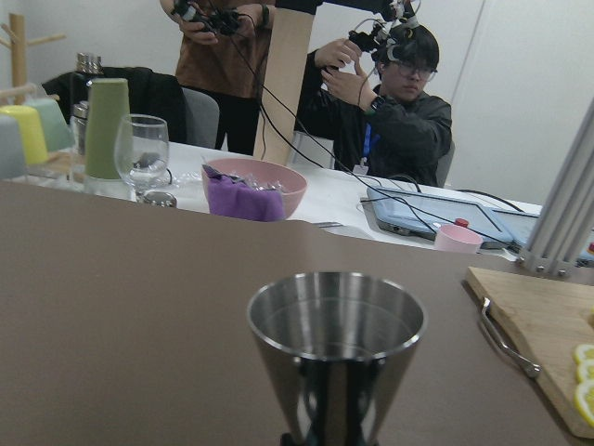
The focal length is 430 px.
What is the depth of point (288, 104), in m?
1.110
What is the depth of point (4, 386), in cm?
28.0
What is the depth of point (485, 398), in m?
0.354
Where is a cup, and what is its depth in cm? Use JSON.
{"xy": [337, 334], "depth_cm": 13.4}
